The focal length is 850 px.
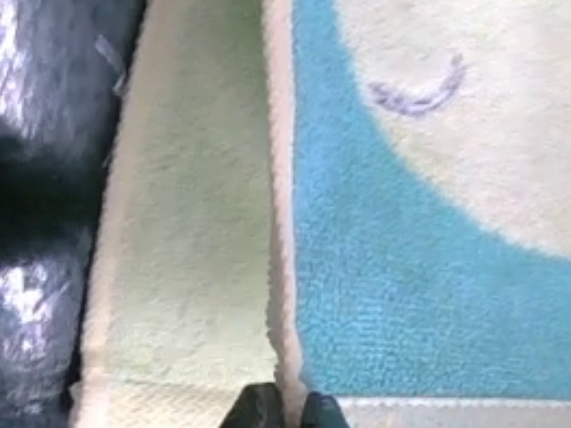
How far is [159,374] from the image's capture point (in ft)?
0.65

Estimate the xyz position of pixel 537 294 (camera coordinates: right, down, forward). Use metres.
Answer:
(0.071, 0.023, 0.237)

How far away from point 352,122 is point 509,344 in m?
0.08

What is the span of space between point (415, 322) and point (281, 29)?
0.269 ft

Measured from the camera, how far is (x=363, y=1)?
7.53 inches

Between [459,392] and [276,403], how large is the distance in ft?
0.37

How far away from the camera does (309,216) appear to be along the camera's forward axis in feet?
0.65

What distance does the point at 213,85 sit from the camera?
0.18 meters

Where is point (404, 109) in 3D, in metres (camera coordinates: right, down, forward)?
(0.028, -0.024, 0.203)

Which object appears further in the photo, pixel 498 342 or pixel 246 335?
pixel 498 342

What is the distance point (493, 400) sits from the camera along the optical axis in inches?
9.22

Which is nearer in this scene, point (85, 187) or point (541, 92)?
point (85, 187)

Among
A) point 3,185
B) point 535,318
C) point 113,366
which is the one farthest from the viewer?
point 535,318

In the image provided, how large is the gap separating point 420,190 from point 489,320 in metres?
0.05

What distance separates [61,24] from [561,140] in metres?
0.13

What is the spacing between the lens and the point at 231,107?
0.19 m

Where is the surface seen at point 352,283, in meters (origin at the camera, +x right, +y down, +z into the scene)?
(0.016, 0.017, 0.206)

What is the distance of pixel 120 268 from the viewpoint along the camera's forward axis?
0.19m

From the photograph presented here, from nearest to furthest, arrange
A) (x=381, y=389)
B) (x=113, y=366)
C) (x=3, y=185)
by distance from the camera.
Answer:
1. (x=3, y=185)
2. (x=113, y=366)
3. (x=381, y=389)

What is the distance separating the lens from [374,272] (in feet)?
0.69

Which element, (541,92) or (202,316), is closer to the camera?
(202,316)

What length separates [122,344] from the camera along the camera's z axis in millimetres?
191
